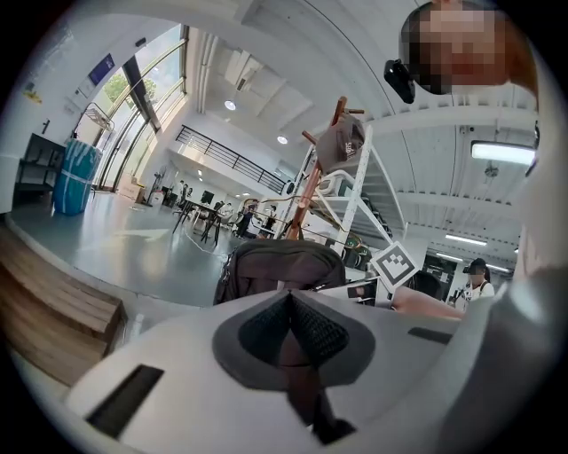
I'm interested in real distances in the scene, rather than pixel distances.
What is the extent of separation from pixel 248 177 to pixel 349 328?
250.95 inches

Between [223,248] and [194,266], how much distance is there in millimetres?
1180

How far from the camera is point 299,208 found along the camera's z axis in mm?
381

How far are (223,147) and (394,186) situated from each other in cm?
634.5

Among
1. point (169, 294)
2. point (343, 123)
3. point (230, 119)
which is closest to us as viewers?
point (343, 123)

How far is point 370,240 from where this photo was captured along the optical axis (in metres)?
1.54

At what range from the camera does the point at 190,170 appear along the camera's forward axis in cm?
469.8

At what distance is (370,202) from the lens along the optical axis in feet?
3.45

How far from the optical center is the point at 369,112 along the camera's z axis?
4.032ft

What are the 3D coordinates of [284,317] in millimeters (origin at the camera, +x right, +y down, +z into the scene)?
(-1, 72, 93)

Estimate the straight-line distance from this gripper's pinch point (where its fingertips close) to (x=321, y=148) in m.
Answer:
0.40

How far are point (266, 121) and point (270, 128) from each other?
1.404ft

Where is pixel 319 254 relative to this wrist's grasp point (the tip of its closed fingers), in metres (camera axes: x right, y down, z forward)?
(0.063, 0.010, 0.166)

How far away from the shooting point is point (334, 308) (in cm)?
7.5

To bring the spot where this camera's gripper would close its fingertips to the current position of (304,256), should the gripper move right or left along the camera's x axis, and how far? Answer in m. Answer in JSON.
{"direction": "right", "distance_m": 0.033}

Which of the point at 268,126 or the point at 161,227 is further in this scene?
the point at 268,126

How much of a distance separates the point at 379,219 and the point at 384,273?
134.4cm

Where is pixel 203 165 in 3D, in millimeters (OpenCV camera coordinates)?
(-3448, -2524, 4840)

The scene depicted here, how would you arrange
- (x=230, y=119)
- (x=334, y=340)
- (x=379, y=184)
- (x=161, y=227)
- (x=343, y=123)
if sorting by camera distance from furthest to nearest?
(x=230, y=119) → (x=161, y=227) → (x=379, y=184) → (x=343, y=123) → (x=334, y=340)

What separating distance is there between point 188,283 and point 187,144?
6.05 m

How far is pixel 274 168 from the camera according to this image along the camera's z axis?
20.965 feet

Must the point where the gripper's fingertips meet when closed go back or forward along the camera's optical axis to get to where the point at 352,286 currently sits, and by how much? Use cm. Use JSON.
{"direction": "forward", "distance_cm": 10.5}

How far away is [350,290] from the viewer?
214mm

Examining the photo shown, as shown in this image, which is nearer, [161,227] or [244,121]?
[161,227]

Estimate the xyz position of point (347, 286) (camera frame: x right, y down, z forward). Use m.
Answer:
(0.112, 0.113, 0.219)

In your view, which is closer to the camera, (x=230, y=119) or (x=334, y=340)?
(x=334, y=340)

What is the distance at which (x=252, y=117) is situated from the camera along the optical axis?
489.7cm
